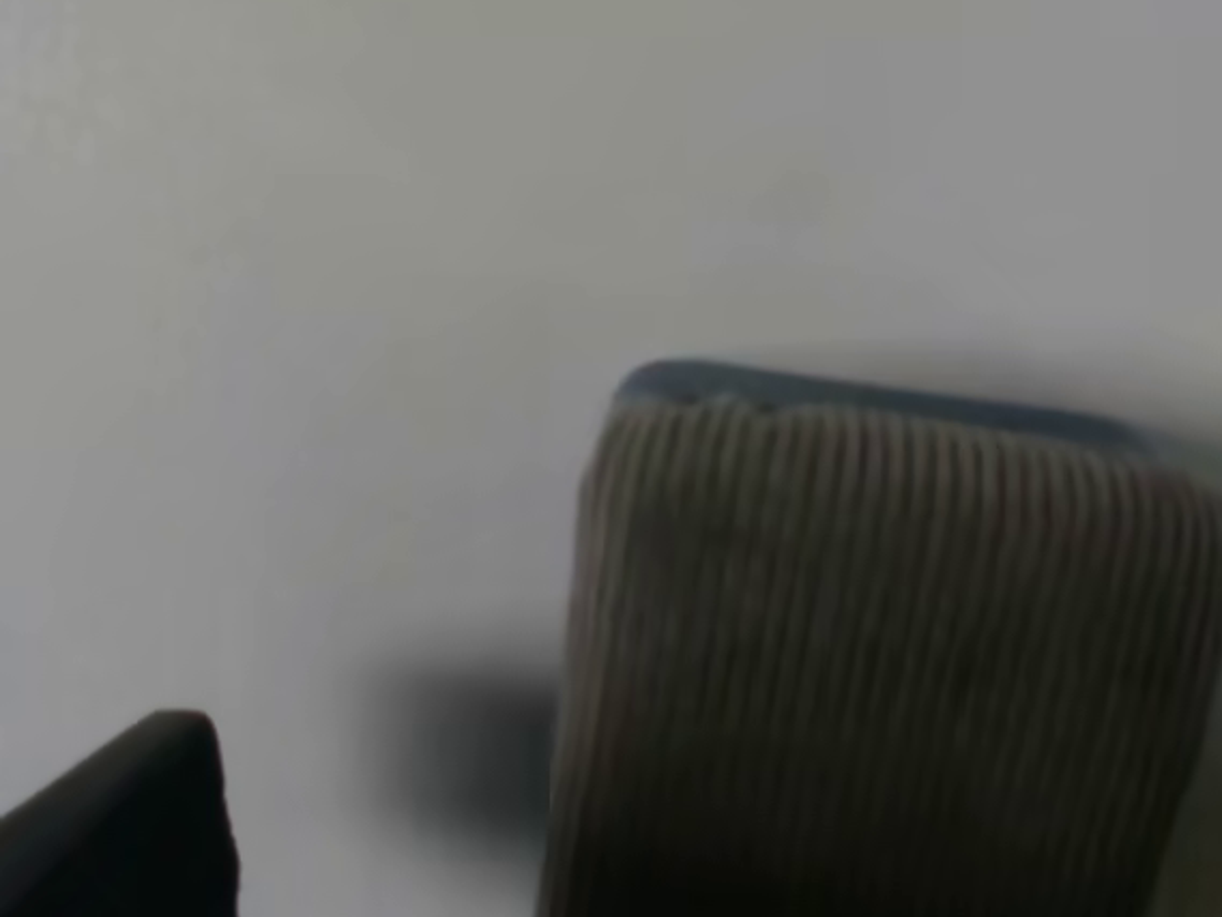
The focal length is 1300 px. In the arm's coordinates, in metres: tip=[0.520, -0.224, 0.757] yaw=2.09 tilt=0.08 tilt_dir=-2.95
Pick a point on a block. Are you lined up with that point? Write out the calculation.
Block: pixel (892, 651)
Where the gripper would land: (719, 742)
Gap right in the image ≈ 0.013 m
Gap up in the image ≈ 0.013 m
Image right, in the arm's axes = (cos(yaw), sin(yaw)) = (cos(2.09), sin(2.09)) = (-0.496, 0.868)
Image up, in the arm's axes = (-sin(yaw), cos(yaw)) = (-0.868, -0.496)
Move = gap right * image right + gap up * image up = 0.013 * (-0.496, 0.868) + 0.013 * (-0.868, -0.496) = (-0.018, 0.005) m
New position = tip + move = (0.520, -0.224) + (-0.018, 0.005) = (0.502, -0.219) m
Distance to move = sqrt((-0.018)^2 + 0.005^2) = 0.019 m
Lined up (within 0.02 m)? 0.019 < 0.02, so yes
